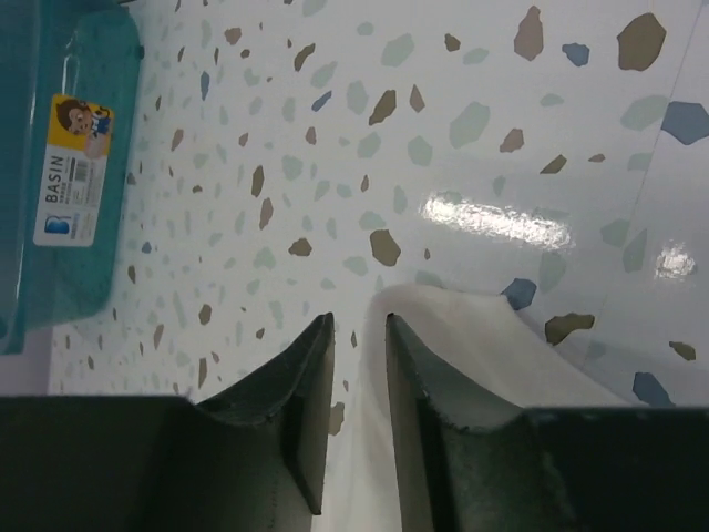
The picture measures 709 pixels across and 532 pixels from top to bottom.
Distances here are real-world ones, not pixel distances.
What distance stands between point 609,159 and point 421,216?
8.1 centimetres

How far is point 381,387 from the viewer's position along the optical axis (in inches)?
8.70

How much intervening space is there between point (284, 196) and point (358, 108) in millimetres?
73

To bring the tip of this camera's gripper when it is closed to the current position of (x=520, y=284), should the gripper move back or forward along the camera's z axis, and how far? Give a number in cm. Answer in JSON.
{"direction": "forward", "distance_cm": 2.9}

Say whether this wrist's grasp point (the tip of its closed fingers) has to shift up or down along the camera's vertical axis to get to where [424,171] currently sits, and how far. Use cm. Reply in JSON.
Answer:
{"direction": "up", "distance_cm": 6.6}

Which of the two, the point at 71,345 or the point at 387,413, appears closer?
the point at 387,413

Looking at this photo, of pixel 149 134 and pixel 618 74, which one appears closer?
pixel 618 74

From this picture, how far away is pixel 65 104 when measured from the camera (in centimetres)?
34.3

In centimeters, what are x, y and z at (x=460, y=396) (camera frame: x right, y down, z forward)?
(1.8, 2.2, 7.9)

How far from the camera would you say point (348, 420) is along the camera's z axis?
239 millimetres

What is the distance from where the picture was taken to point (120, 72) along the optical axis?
378mm

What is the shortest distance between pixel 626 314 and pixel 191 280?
0.968ft

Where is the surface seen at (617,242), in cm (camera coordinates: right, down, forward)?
(9.1, -1.1, 15.5)

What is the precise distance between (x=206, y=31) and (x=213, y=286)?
0.190 metres

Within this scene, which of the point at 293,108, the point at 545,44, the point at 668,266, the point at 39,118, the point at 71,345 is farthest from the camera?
the point at 71,345

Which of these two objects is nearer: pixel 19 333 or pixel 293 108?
pixel 293 108

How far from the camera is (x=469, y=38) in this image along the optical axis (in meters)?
0.190

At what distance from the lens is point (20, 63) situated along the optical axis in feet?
1.026

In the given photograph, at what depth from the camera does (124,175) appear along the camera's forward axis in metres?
0.407

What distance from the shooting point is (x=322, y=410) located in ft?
0.383

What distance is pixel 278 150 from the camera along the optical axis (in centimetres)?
27.2

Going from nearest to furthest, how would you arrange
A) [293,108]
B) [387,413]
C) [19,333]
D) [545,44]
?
[545,44], [387,413], [293,108], [19,333]

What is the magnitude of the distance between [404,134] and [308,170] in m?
0.068

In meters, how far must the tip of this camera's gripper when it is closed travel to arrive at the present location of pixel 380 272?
0.076

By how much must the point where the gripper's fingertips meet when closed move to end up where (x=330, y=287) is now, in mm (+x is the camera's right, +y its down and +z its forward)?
(-17, -10, 96)

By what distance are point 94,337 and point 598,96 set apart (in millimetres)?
509

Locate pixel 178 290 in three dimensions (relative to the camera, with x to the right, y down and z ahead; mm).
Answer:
(-150, 15, 352)
